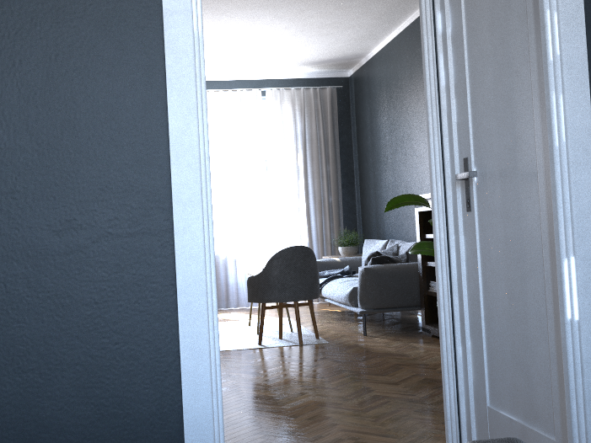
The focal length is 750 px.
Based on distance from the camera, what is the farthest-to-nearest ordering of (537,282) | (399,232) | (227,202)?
(227,202), (399,232), (537,282)

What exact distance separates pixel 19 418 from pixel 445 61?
208cm

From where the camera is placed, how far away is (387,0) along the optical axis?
22.6ft

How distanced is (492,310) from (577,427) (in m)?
0.71

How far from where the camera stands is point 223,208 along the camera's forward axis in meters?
9.46

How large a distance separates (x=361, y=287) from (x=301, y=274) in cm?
64

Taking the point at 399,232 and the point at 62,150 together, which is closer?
the point at 62,150

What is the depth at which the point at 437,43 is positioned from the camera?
3.05m

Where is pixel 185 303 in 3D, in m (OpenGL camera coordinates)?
(-0.28, -0.21, -1.92)

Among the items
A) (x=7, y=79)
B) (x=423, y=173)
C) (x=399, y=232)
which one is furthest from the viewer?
(x=399, y=232)

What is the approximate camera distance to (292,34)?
25.7 feet

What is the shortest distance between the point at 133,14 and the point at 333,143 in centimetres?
782

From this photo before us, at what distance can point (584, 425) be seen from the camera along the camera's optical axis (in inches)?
83.3

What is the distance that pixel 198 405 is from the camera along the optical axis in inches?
75.5

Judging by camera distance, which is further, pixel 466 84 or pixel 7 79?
pixel 466 84

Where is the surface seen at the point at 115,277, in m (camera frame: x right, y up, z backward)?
(-0.47, -0.15, -1.92)

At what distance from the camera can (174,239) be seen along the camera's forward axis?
1.92m

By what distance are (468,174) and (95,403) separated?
1585mm

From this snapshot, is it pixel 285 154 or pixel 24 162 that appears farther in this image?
pixel 285 154

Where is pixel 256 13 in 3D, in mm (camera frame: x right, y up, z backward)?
(-367, 1962, -7019)

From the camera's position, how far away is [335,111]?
9.75 m

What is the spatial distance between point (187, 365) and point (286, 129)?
7.82 m

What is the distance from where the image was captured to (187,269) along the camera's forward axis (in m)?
1.92
